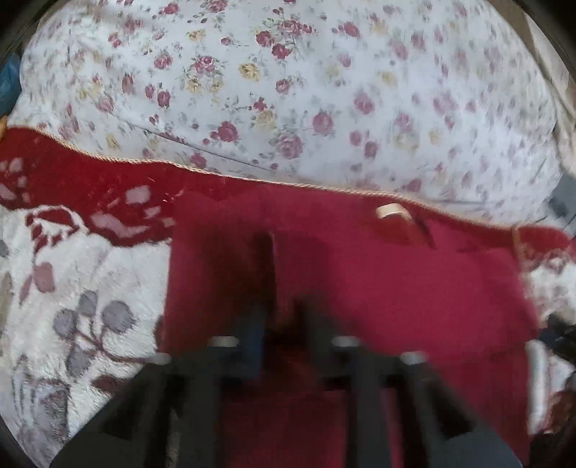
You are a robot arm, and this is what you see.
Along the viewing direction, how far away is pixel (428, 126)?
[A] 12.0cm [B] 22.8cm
[B] 22.8cm

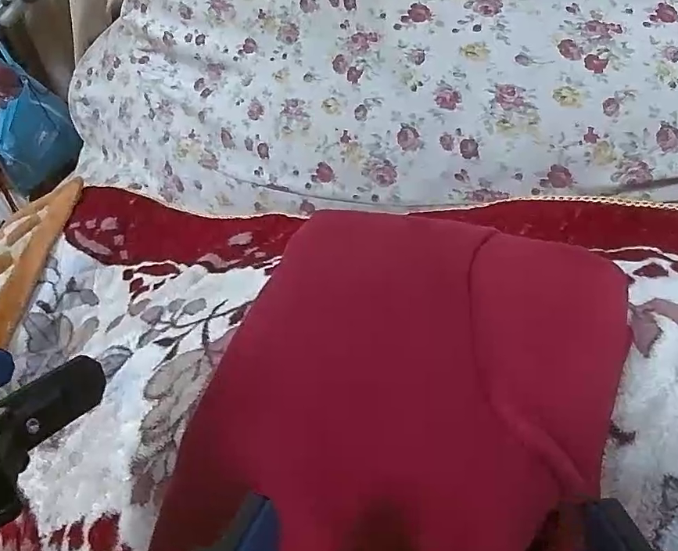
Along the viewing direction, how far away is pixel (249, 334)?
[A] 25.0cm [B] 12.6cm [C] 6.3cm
[A] 25.0cm

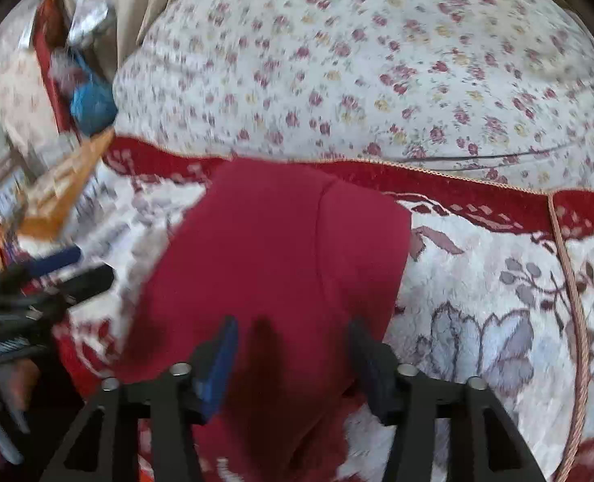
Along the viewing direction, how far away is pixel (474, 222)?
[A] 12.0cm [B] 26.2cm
[B] 26.2cm

